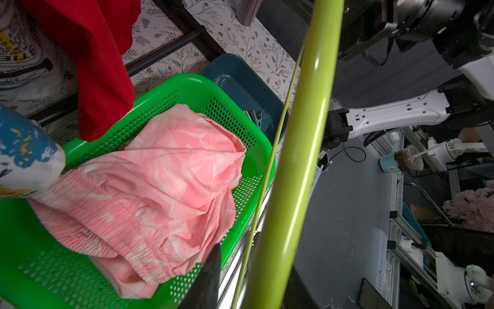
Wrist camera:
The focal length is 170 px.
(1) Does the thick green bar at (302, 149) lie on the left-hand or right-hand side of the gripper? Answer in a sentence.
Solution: Relative to the end effector, the thick green bar at (302, 149) falls on the right.
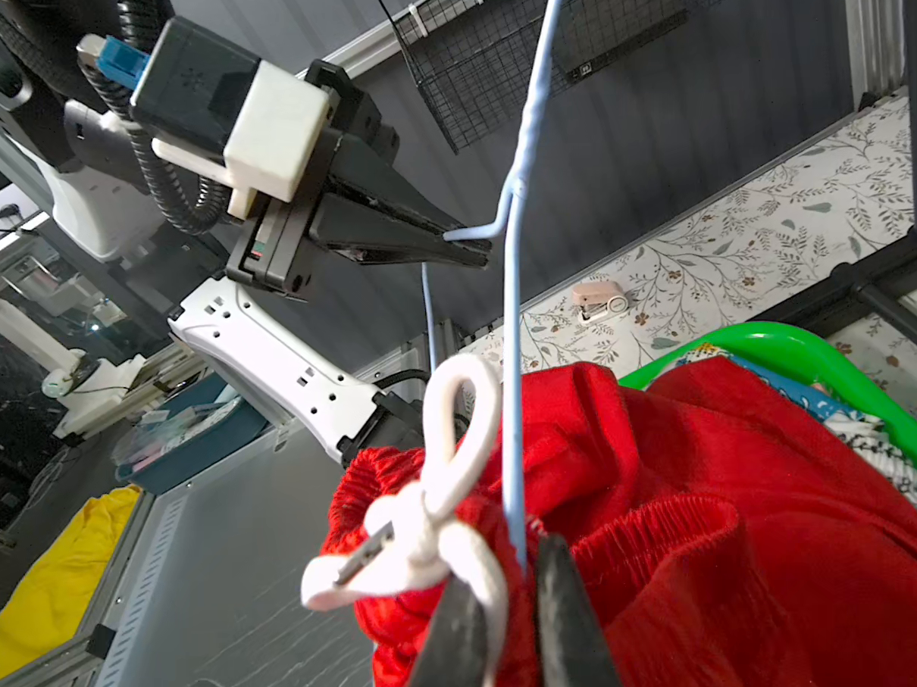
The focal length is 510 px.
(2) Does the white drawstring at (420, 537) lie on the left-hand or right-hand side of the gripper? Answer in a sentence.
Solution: Relative to the end effector, the white drawstring at (420, 537) falls on the left.
